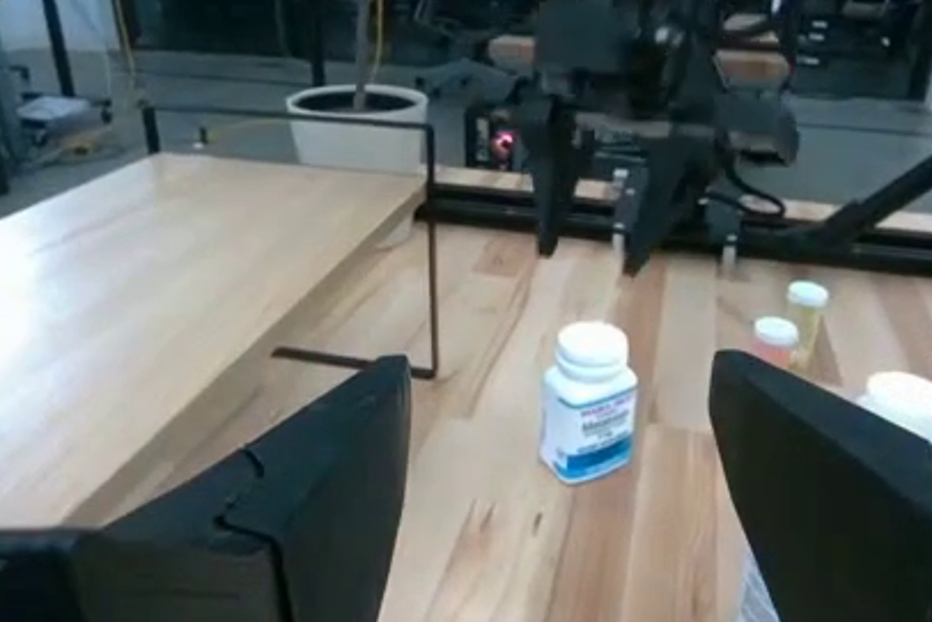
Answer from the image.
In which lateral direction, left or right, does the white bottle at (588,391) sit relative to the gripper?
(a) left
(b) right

(b) right

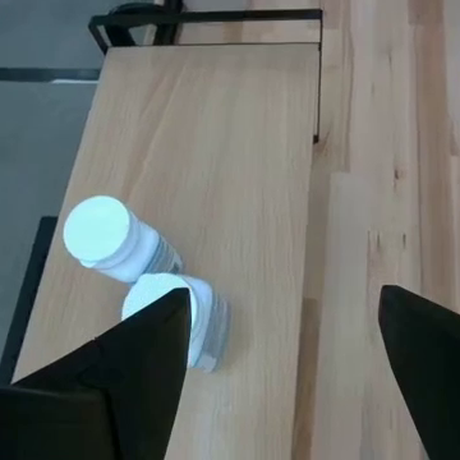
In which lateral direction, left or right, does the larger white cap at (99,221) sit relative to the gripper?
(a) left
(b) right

(a) left

